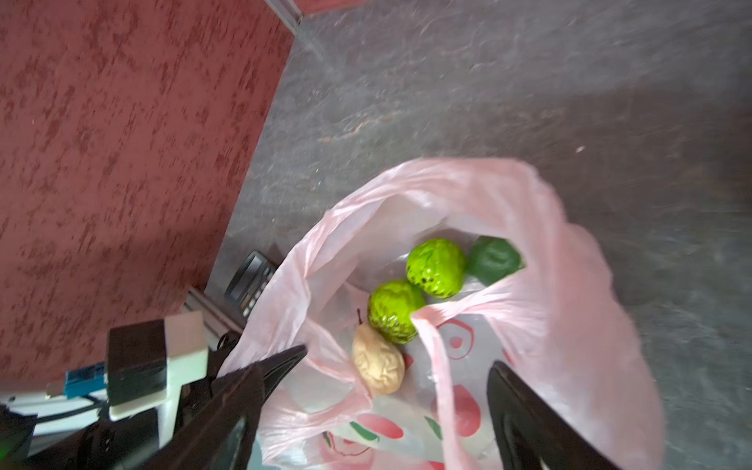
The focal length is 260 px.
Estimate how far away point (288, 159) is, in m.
0.597
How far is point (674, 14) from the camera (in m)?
0.303
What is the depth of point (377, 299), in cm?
33.6
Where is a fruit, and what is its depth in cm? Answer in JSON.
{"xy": [435, 267], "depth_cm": 31.4}
